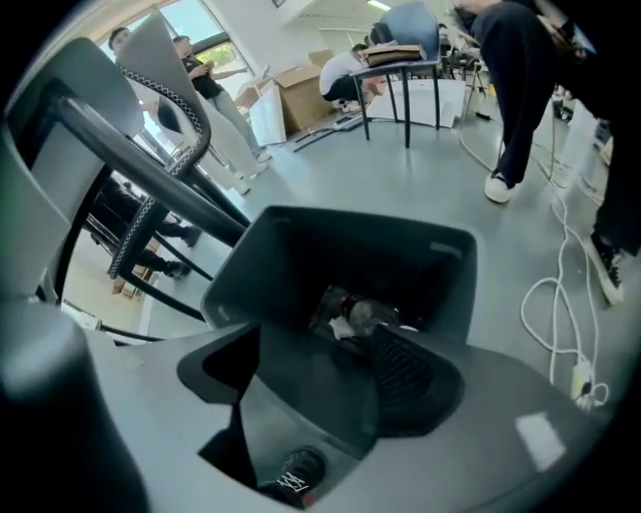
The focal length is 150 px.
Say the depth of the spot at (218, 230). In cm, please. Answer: Roughly 21.7 cm.
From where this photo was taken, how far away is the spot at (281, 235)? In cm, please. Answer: I'd say 24.1 cm.
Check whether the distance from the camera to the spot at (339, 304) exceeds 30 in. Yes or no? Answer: No
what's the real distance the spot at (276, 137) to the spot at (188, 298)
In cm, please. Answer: approx 195.7 cm
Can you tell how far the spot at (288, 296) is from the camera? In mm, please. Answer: 293 mm, roughly.
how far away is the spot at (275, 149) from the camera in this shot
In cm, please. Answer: Maybe 154.6 cm.
